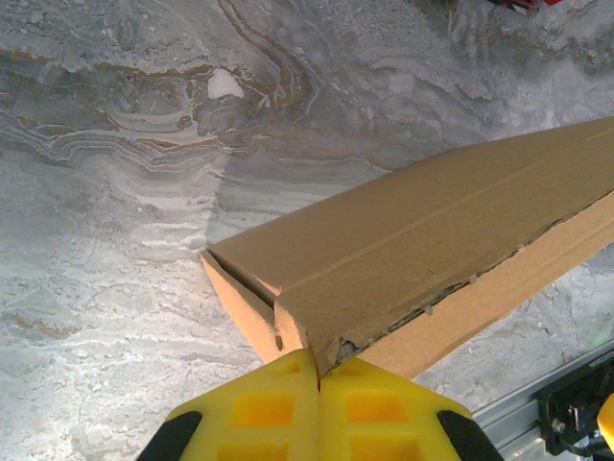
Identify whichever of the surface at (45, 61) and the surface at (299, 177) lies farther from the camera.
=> surface at (299, 177)
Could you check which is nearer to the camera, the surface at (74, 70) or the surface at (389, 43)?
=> surface at (74, 70)
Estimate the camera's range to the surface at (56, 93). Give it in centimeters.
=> 19.4
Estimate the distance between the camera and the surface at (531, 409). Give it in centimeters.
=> 36.7
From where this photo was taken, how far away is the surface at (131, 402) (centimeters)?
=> 21.9
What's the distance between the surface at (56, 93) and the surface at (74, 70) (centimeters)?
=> 1.6
